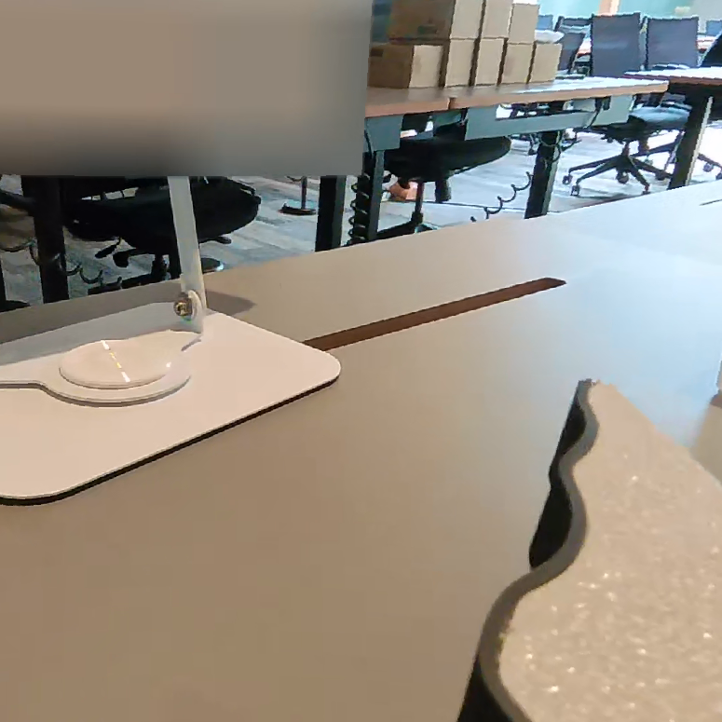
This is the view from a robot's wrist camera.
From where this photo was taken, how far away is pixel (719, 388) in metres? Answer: about 0.461 m
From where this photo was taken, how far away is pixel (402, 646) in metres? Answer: about 0.245 m
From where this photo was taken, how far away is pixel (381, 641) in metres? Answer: about 0.246 m
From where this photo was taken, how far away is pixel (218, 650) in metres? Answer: about 0.230 m
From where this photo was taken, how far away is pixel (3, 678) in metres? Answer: about 0.205 m
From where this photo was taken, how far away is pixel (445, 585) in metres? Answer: about 0.277 m
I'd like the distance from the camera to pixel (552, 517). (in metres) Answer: about 0.102 m
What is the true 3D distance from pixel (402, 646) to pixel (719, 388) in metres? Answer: about 0.288 m
